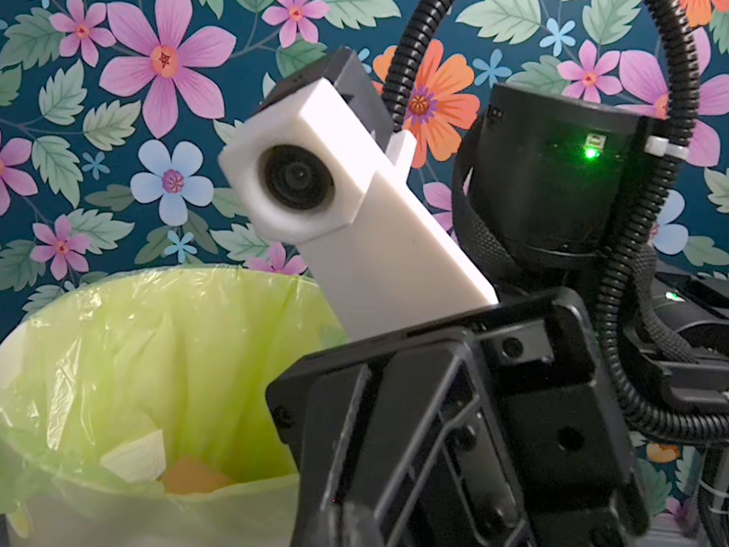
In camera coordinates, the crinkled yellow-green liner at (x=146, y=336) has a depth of 18.1 inches.
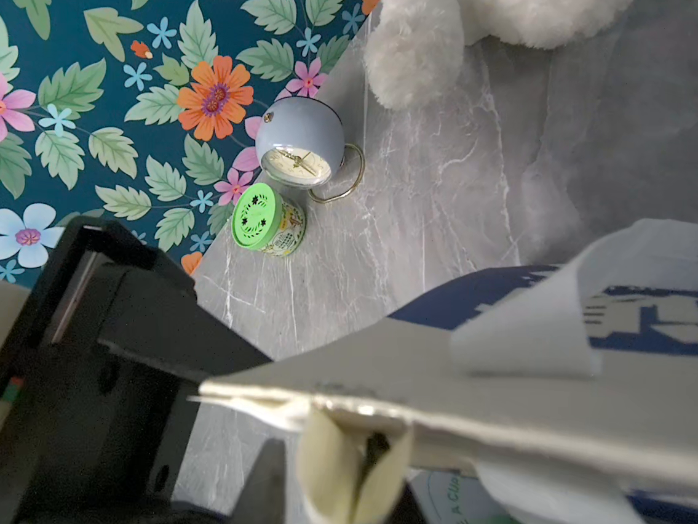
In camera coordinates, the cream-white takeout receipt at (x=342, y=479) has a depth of 2.9 inches.
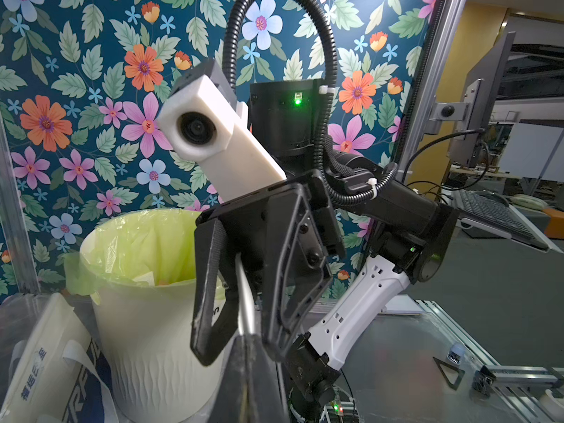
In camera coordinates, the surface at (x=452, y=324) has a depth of 33.4 inches.
